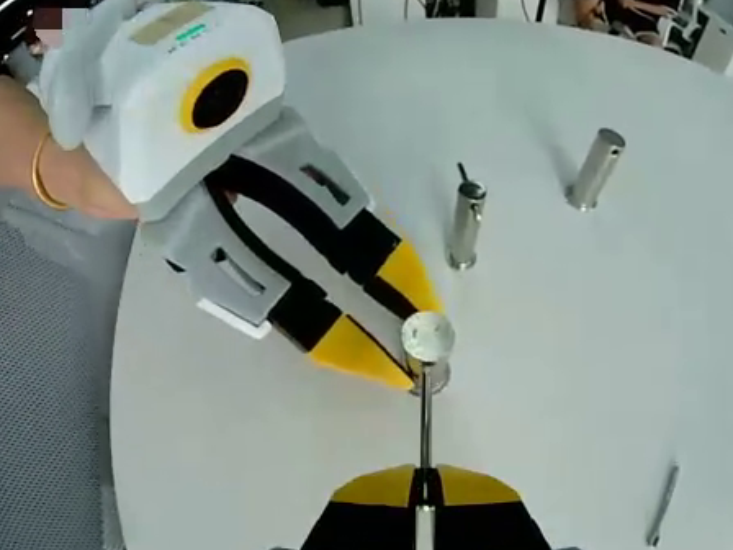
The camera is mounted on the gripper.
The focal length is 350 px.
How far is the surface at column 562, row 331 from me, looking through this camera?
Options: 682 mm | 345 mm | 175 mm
175 mm
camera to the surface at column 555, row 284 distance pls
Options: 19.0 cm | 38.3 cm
19.0 cm
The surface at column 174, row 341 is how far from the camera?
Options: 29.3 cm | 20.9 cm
20.9 cm
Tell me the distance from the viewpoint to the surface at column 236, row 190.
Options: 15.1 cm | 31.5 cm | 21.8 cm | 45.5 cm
15.1 cm
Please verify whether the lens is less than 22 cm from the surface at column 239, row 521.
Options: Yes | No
Yes
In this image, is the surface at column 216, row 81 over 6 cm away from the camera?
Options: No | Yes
Yes
